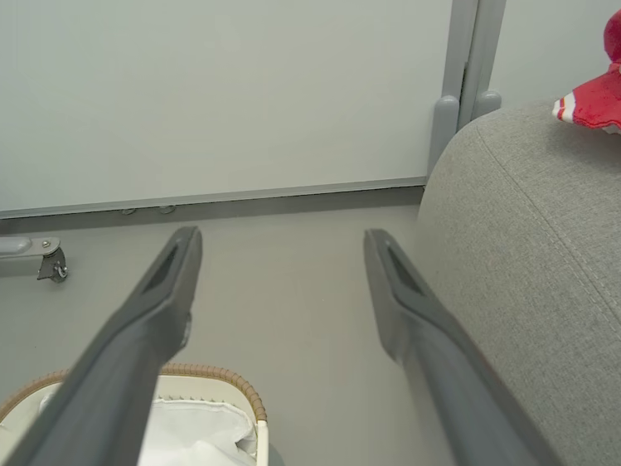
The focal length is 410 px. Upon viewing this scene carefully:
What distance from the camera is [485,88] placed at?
0.729 m

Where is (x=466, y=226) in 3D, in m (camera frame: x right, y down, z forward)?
(0.146, -0.006, 0.396)

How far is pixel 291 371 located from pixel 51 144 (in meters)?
0.649

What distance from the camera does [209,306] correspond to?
727mm

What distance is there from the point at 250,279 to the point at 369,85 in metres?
0.410

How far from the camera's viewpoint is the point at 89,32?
643mm

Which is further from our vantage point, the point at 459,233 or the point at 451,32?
the point at 451,32

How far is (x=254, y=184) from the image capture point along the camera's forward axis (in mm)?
845

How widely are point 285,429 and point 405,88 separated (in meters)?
0.585

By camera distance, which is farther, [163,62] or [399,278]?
[163,62]

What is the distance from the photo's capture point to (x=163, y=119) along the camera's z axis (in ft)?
2.450

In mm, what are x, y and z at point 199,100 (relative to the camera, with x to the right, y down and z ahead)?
(-202, -242, 726)

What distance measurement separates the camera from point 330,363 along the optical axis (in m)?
0.625

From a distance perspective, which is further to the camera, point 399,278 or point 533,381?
point 533,381

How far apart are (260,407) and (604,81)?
423 millimetres

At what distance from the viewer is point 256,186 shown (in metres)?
0.847

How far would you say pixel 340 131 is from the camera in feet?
2.538
